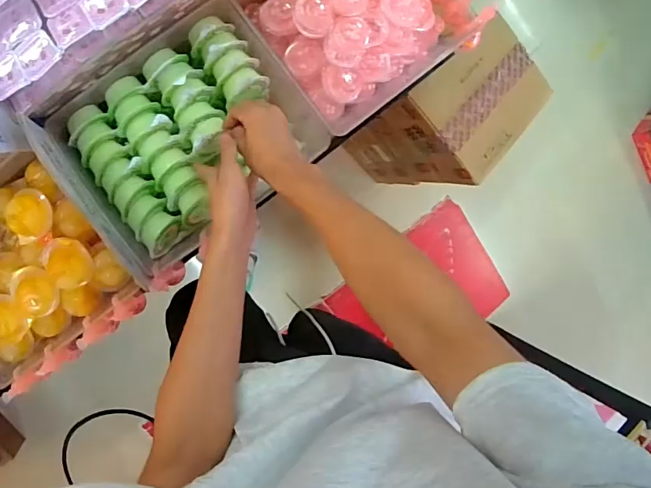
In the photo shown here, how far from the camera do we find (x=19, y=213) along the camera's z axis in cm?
51.9

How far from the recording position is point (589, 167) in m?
1.928

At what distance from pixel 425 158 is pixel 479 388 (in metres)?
0.739

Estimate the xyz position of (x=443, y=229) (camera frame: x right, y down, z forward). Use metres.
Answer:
(0.396, -0.040, 1.573)

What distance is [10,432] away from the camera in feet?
4.062

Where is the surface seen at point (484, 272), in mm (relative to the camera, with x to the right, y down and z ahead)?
(550, 111, 1587)

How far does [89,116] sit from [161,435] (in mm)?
420

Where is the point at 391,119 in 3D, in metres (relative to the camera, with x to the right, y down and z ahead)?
(0.144, -0.264, 0.989)

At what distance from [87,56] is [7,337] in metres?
0.409

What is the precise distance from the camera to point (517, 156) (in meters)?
1.983

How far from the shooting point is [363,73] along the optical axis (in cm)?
64.4

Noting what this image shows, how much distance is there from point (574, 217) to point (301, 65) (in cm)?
185.1

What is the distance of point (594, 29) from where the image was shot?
1.658 metres

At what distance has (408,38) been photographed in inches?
25.86

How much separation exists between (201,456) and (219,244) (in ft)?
0.743

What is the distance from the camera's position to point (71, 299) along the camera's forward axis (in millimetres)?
592

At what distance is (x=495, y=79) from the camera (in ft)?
2.948
